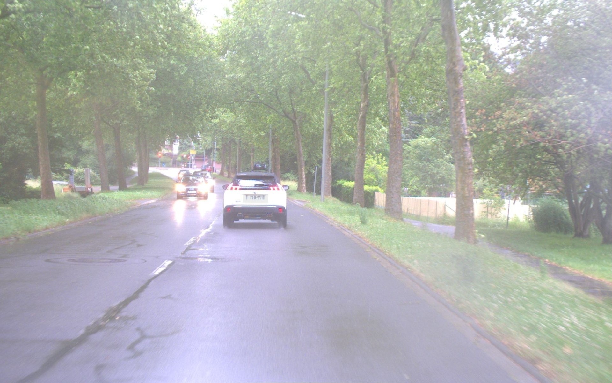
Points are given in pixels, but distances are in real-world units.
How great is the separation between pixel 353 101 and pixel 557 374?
54.3 meters

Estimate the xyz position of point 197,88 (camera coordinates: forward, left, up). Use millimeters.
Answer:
(69394, 6740, 6261)

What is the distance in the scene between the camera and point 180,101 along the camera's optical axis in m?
69.0

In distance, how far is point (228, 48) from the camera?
6714cm

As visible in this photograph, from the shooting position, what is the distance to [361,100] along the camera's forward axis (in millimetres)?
56133

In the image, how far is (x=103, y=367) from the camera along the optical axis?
855 cm

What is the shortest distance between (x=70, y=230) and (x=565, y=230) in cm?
3239

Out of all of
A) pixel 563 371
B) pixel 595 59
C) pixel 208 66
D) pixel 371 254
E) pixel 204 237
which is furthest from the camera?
pixel 208 66

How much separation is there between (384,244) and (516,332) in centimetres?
1279

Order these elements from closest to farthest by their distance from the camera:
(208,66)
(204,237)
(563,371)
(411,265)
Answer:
(563,371) < (411,265) < (204,237) < (208,66)

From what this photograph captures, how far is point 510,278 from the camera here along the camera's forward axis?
15992mm

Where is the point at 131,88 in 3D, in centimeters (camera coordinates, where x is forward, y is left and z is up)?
(4916, 778, 444)

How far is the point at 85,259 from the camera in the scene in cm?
1840

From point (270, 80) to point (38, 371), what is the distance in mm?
69147

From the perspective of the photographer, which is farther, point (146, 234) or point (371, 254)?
point (146, 234)

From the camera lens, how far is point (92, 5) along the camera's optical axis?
33.1m

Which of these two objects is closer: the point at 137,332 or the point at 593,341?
the point at 593,341

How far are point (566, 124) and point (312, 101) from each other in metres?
34.8

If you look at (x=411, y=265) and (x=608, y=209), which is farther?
(x=608, y=209)

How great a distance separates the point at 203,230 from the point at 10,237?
22.4 feet

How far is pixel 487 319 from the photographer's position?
11.3 meters

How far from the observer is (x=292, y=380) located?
27.0 ft

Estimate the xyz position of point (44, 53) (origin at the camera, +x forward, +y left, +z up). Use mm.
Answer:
(43027, 10209, 5244)
